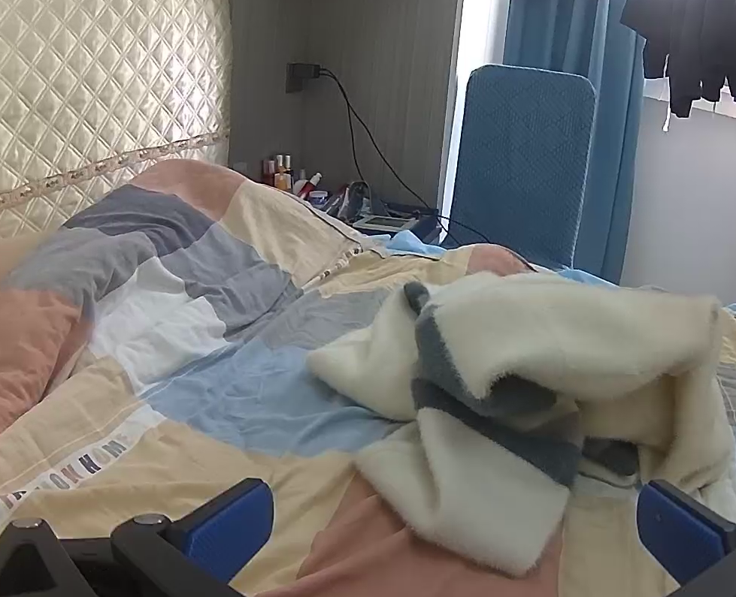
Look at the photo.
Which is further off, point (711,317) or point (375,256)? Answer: point (375,256)
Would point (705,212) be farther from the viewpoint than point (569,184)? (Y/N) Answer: Y
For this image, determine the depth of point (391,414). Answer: ~0.471 m
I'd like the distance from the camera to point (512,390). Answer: ~0.374 m
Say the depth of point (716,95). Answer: ~1.294 m
